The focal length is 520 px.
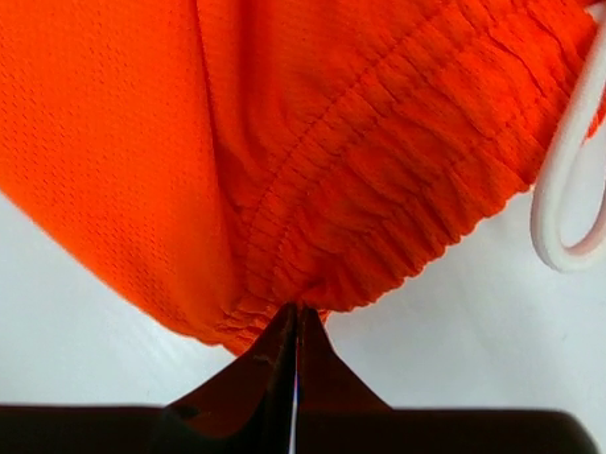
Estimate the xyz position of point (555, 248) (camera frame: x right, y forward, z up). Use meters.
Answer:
(0.069, 0.139, -0.006)

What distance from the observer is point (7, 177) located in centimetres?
13.2

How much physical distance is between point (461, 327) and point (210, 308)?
3.70 inches

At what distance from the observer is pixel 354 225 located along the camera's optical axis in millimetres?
136

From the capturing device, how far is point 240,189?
0.14 meters

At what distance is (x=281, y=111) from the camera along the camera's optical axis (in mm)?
132

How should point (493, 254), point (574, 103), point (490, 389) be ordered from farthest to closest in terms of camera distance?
point (490, 389) → point (493, 254) → point (574, 103)

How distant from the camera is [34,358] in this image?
0.610ft

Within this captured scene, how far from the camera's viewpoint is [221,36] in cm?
12.7

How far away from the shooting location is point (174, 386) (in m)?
0.20

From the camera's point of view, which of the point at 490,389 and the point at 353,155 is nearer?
the point at 353,155

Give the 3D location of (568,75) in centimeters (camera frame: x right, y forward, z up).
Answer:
(6.5, 12.5, 3.7)

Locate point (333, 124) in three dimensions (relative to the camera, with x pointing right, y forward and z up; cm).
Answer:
(0.8, 12.9, 2.5)

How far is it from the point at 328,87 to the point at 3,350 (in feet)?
0.48

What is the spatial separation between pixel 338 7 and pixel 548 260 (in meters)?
0.09

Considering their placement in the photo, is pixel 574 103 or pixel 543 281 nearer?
pixel 574 103

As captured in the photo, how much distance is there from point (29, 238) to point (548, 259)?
0.505 feet

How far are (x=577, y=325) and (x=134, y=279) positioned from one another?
158 millimetres

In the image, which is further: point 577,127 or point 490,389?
point 490,389

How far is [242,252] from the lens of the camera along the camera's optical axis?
0.14 meters

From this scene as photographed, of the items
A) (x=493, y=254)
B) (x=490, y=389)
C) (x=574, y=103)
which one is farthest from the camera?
(x=490, y=389)

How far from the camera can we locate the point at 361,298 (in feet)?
0.47

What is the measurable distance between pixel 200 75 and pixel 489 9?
0.07 meters
